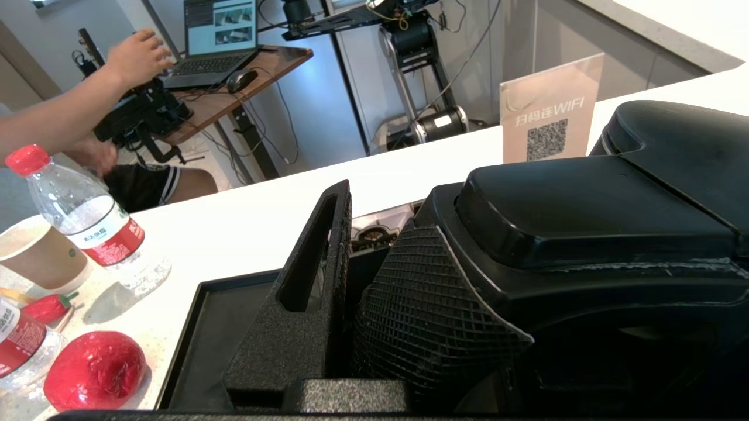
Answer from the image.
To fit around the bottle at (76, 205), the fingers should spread 62mm.
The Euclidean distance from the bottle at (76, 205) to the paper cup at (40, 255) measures 149mm.
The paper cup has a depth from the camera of 489mm.
